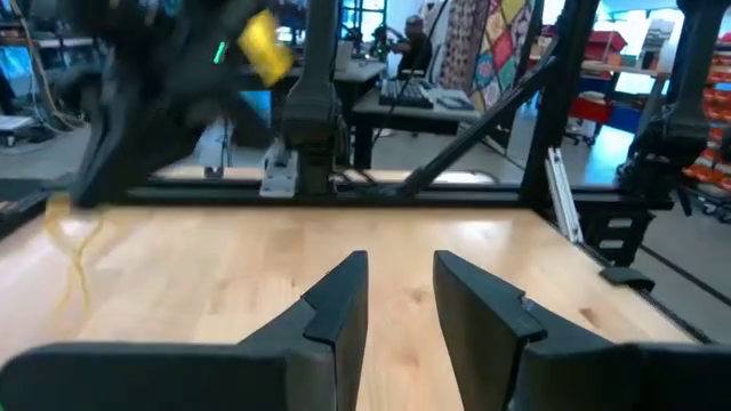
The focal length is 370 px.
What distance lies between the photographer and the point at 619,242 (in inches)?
26.10

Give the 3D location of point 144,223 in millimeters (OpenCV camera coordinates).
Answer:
(-296, 19, 486)

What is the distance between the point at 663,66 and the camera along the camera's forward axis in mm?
3242

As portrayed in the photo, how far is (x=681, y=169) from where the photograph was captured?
0.62 m

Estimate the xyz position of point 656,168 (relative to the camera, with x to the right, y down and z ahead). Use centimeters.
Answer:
(49.9, -7.1, 63.6)

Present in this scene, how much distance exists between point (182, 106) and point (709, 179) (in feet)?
12.73

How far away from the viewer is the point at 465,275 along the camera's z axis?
0.284 feet

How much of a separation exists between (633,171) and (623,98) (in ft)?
12.37

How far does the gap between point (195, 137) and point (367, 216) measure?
0.33 m

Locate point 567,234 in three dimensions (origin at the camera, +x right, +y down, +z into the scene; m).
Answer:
(0.288, 0.037, 0.535)

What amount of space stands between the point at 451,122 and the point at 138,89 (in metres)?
0.93

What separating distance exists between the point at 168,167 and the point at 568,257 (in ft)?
1.55

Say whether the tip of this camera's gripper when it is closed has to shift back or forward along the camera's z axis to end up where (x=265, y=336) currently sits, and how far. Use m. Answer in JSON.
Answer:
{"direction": "back", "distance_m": 0.050}

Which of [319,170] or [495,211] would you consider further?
[495,211]

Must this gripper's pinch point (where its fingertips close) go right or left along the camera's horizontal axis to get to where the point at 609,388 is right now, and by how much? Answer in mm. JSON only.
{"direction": "right", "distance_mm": 16}

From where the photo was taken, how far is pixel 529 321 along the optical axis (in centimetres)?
6.5

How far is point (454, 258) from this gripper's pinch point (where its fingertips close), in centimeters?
1.8

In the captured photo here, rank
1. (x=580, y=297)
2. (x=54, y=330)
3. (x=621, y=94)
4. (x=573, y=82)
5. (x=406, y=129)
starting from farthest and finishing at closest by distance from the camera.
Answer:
(x=621, y=94) > (x=406, y=129) > (x=573, y=82) > (x=580, y=297) > (x=54, y=330)

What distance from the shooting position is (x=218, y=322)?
33.1cm

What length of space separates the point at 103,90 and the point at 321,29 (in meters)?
0.33

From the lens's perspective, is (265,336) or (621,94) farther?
(621,94)

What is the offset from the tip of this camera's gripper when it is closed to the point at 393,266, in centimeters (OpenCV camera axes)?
(1.9, 4.8, 32.5)

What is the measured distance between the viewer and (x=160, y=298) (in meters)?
0.35

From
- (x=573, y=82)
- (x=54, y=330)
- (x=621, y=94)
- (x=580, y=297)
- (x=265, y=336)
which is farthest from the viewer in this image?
(x=621, y=94)

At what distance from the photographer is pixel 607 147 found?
12.811 feet

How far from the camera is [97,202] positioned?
0.748 ft
